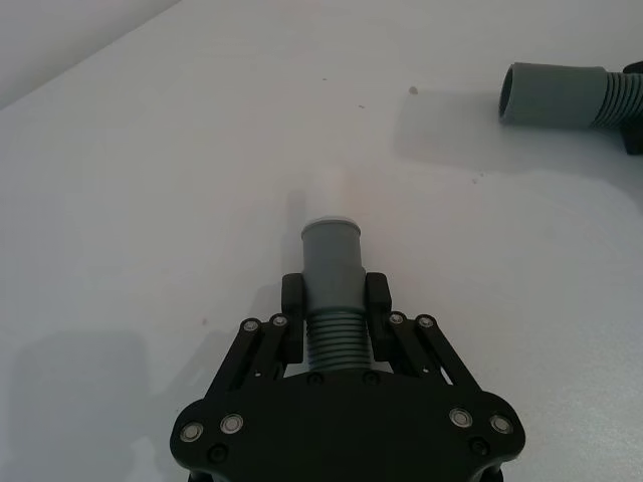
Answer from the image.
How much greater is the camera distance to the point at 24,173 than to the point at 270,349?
about 7.0 cm
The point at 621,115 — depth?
about 20.9 cm
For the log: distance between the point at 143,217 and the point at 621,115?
about 25.7 cm
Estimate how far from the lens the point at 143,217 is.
about 19.8 cm
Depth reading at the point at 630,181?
about 21.2 cm
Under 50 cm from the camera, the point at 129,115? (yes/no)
yes
